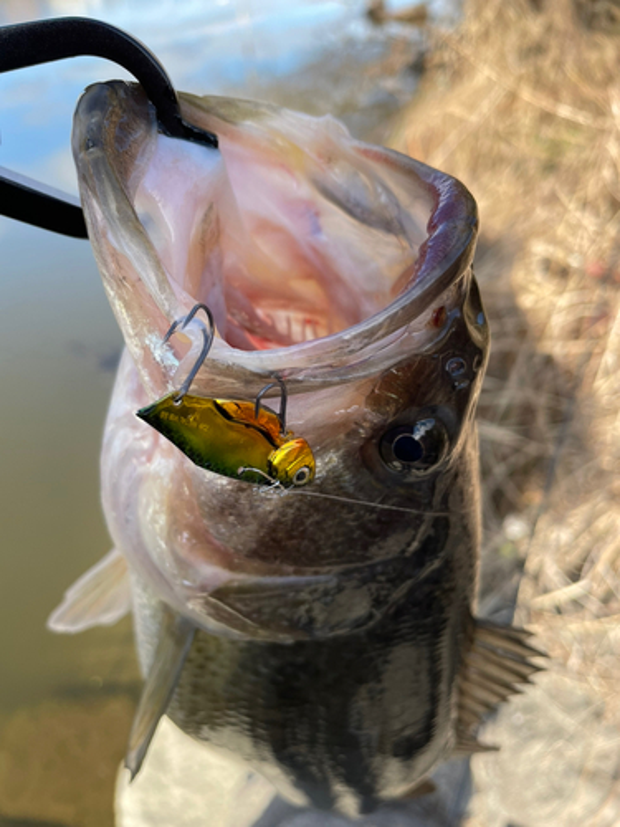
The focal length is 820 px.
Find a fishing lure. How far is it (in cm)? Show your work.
Pixel: (230, 429)
Edge pixels: (164, 343), (310, 482)
Size in the image = sqrt((310 - 164)**2 + (482 - 343)**2) = 202 px
True size ~ 4.5 cm
Depth = focal length * true size / size in the image = 820 * 4.5 / 202 = 18.3 cm
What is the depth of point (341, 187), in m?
0.25
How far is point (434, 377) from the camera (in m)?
0.22
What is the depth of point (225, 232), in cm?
25.7
